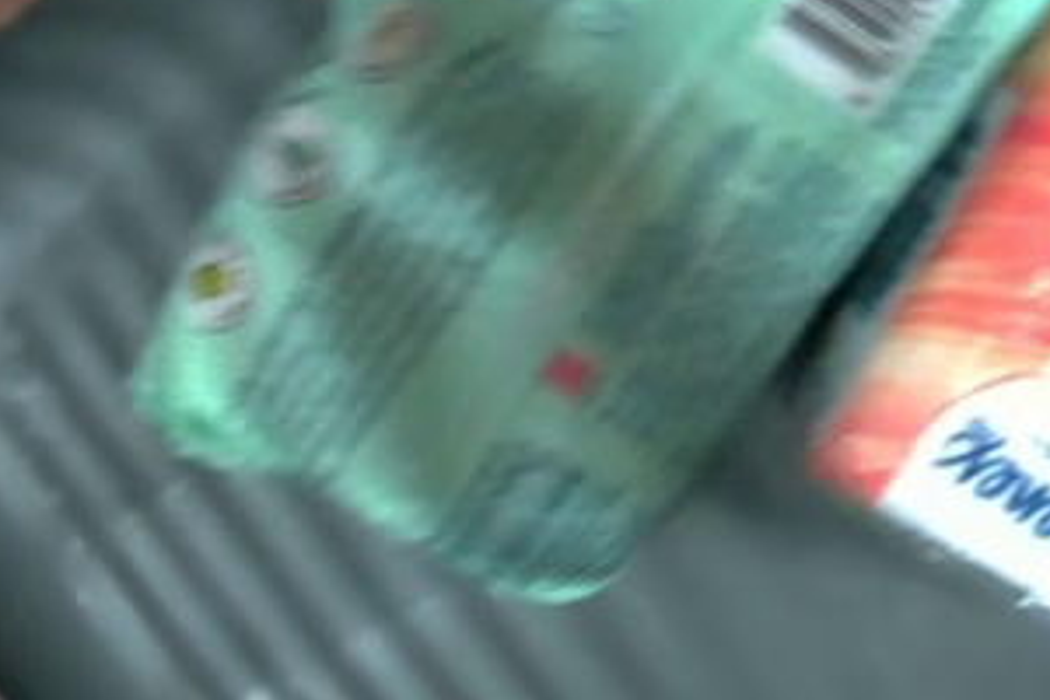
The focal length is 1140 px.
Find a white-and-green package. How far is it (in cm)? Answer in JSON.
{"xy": [670, 54], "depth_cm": 12.8}
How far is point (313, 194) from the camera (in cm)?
14.0
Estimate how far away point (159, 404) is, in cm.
15.5
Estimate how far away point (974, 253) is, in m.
0.126
